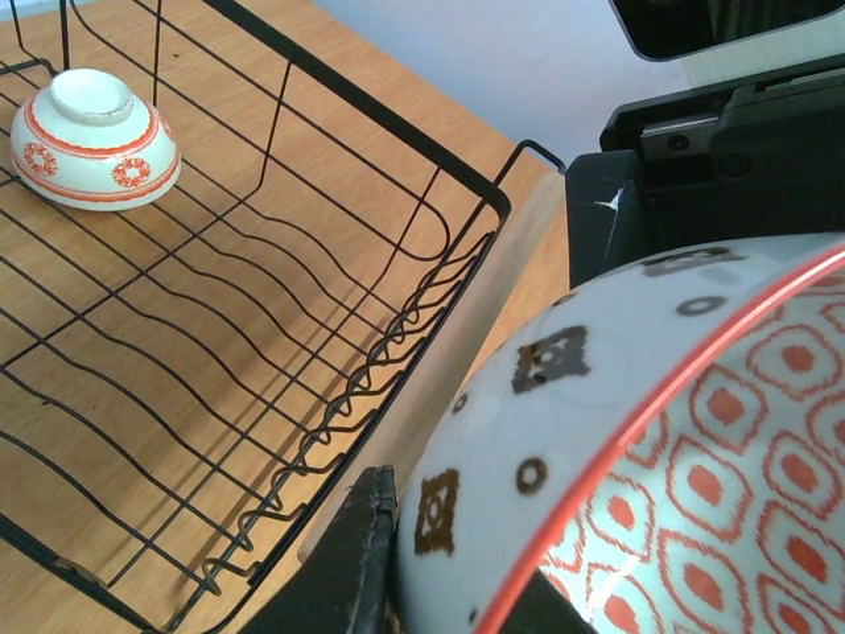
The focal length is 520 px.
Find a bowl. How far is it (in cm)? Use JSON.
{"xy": [93, 145], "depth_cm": 35.4}
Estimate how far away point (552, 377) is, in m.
0.069
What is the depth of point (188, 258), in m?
0.404
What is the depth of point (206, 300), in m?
0.390
